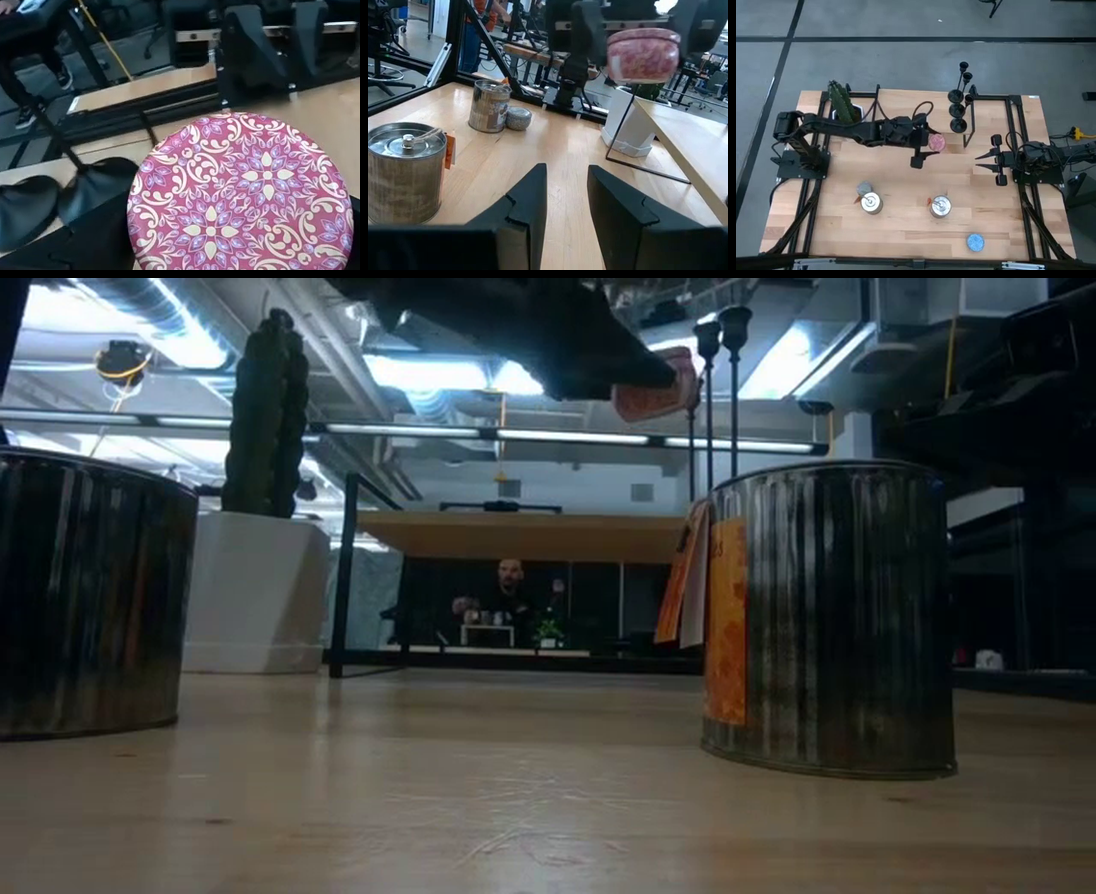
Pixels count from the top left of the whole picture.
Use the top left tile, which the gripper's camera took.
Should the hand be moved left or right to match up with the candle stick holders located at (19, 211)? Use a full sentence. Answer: To grasp the candle stick holders located at (19, 211), the jaws have to slide left.
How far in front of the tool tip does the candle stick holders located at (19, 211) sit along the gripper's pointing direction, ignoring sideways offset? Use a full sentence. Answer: Measured along the approach axis, the fingertips are short of the candle stick holders located at (19, 211) by 10.4 cm.
